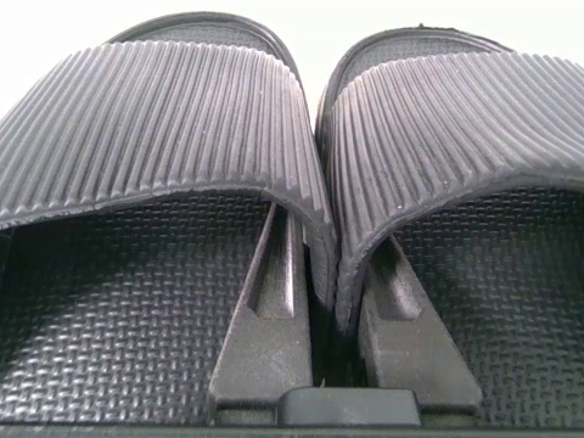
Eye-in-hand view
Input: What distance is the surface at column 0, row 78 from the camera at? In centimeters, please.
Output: Maybe 32.9 cm.
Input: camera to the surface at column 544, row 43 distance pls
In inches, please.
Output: It's roughly 10.7 in from the lens.
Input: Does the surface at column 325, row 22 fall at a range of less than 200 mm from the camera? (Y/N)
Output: N
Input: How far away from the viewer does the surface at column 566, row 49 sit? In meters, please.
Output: Approximately 0.266 m.
